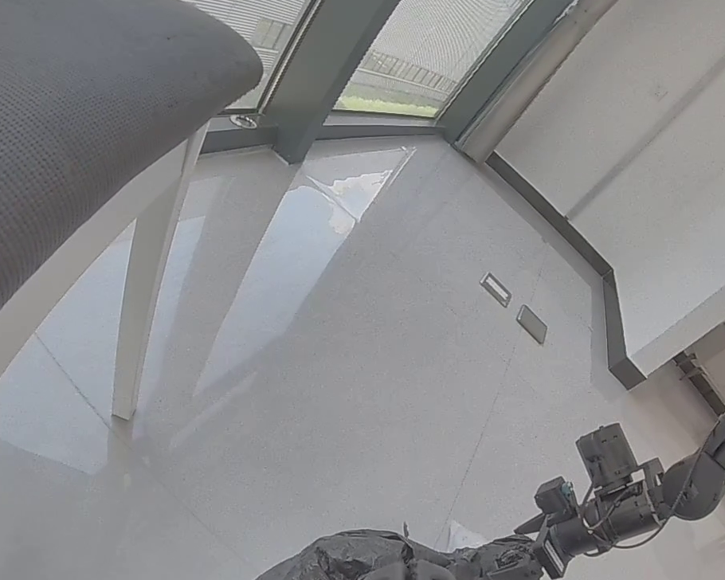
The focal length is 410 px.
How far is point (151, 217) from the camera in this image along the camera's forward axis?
0.939ft

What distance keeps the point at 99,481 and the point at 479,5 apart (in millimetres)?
2038

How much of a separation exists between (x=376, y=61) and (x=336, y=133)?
0.341 m

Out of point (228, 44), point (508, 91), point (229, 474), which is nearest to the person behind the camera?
point (228, 44)

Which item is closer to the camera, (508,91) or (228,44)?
(228,44)

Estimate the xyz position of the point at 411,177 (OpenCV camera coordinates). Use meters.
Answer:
(0.177, -0.422, 1.525)

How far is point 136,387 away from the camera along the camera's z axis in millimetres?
431

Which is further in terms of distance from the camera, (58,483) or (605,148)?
(605,148)

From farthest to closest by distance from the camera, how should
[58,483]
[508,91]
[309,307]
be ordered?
[508,91] → [309,307] → [58,483]

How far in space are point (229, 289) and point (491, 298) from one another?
31.93 inches

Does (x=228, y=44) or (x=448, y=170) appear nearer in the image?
(x=228, y=44)

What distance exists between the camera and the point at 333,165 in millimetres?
1239

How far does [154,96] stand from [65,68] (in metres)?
0.032

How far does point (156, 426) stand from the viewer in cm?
47.8

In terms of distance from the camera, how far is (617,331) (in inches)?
62.94

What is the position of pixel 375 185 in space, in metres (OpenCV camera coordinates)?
(0.039, -0.332, 1.304)

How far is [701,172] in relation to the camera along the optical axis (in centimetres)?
184.7

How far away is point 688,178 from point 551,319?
1462 mm

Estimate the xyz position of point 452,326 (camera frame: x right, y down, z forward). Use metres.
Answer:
(0.221, 0.087, 0.993)

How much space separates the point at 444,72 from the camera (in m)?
1.885

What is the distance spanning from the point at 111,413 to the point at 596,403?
1.291 m

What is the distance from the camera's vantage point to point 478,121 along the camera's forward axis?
214.0cm

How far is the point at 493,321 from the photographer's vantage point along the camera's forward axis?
3.699 ft
